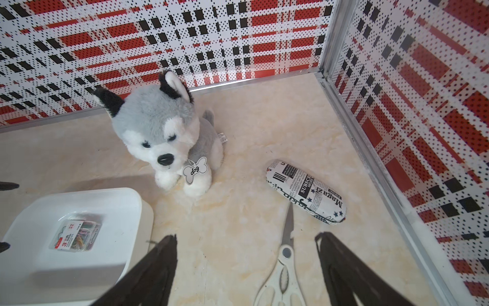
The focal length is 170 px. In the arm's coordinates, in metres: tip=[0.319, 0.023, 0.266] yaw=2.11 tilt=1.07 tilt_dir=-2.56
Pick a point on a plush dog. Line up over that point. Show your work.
Plush dog: pixel (165, 135)
Where the gripper would land: (260, 268)
Gap right in the picture ≈ -0.116 m
Gap up in the picture ≈ 0.133 m
Picture right, in the arm's axes = (cos(yaw), sin(yaw)) = (cos(2.11), sin(2.11)) = (-0.513, 0.858)
Picture up, in the arm's axes = (-sin(yaw), cos(yaw)) = (-0.858, -0.513)
Move = gap right × picture right + gap up × picture up = -0.116 × (-0.513, 0.858) + 0.133 × (-0.858, -0.513) = (-0.055, -0.168) m
Target = tip + move = (0.319, 0.023) + (-0.055, -0.168) = (0.264, -0.145) m
Distance to move = √((-0.055)² + (-0.168)²) = 0.177 m
Lined up already (within 0.02 m)? 0.177 ≥ 0.02, so no
